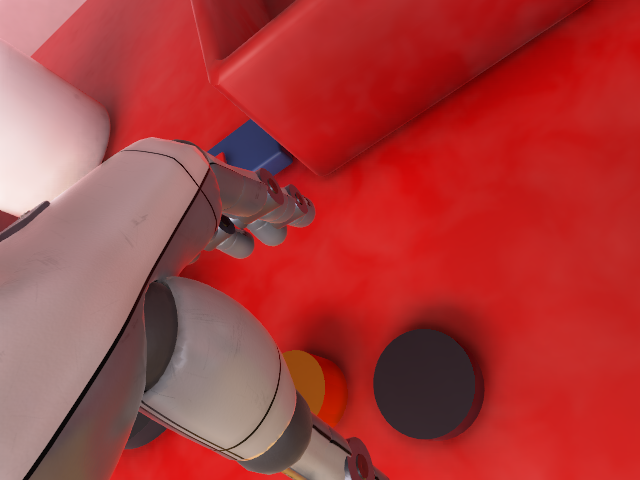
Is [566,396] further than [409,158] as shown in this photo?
No

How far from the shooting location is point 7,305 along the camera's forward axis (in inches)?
2.83

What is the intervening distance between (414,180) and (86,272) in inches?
11.47

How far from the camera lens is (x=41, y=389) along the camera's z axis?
0.069 metres

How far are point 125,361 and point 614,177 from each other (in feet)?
0.935

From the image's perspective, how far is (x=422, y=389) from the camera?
27.5cm

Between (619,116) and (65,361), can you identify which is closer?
(65,361)

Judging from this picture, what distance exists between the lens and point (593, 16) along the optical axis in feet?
1.056

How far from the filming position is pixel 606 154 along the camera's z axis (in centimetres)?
28.6

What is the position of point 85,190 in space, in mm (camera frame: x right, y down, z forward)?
(-50, -11, 106)

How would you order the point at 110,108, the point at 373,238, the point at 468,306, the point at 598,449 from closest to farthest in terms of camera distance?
the point at 598,449
the point at 468,306
the point at 373,238
the point at 110,108

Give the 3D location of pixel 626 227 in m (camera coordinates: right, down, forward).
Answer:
(0.165, -0.007, 0.266)

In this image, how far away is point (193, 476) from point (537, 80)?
36.6 cm

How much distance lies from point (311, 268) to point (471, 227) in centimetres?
12.1

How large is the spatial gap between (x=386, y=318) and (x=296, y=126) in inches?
5.69

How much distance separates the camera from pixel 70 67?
77.3 centimetres

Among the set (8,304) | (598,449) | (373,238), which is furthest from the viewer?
(373,238)

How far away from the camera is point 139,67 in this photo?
645 mm

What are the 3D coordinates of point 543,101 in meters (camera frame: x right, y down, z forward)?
(0.144, -0.089, 0.319)

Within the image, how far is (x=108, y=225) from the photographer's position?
0.096 meters

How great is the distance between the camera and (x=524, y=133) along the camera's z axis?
12.52 inches

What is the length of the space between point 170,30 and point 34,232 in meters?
0.624

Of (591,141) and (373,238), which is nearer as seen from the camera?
(591,141)
